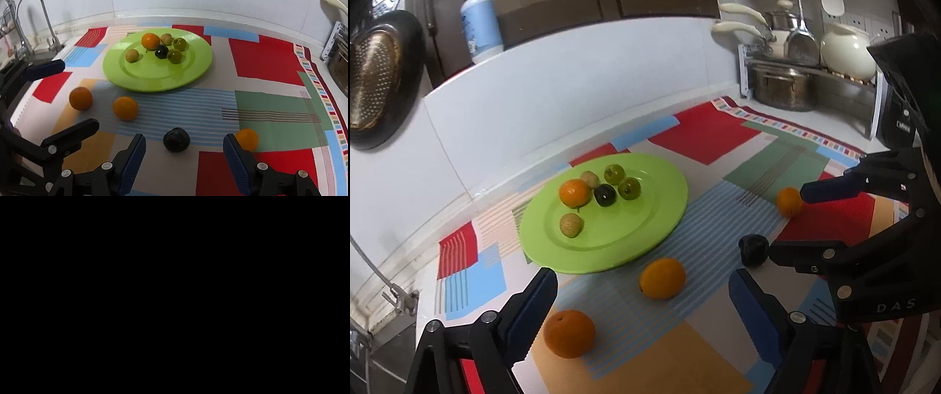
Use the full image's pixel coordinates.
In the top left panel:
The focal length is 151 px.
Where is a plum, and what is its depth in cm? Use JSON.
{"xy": [176, 139], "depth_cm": 15.9}
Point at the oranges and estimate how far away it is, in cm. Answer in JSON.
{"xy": [80, 98], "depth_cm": 18.9}
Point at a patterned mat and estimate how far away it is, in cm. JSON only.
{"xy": [268, 64], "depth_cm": 30.1}
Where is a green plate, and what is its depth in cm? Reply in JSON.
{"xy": [194, 72], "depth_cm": 24.7}
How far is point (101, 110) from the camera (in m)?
0.210
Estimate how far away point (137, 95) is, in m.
0.231
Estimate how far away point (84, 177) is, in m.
0.063
